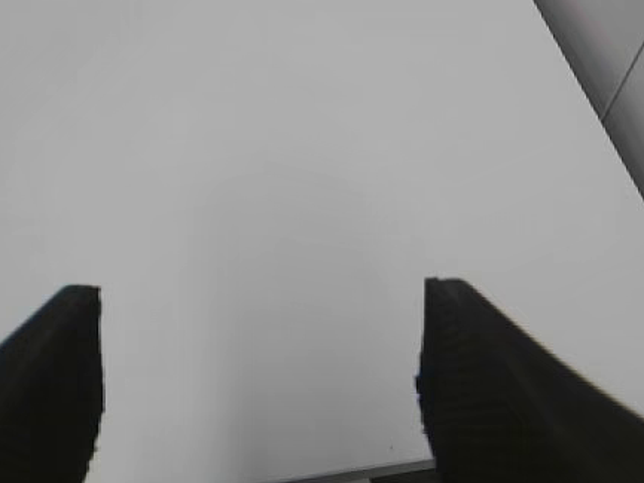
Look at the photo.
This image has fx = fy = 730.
Estimate how far from the lens the surface at 124,396 is. (Unit: centimeters) 35.0 centimeters.
Estimate how far from the lens the surface at 122,61 is. (Unit: centimeters) 46.3 centimeters.
Estimate how far from the lens the surface at 371,352 is. (Unit: centimeters) 36.9 centimeters.
Estimate how far from the lens the surface at 515,364 is. (Unit: centimeters) 9.3 centimeters.
Estimate how far from the lens the surface at 466,210 is. (Unit: centimeters) 41.5 centimeters.
Estimate how far from the lens the surface at 607,156 is. (Unit: centimeters) 44.0 centimeters.
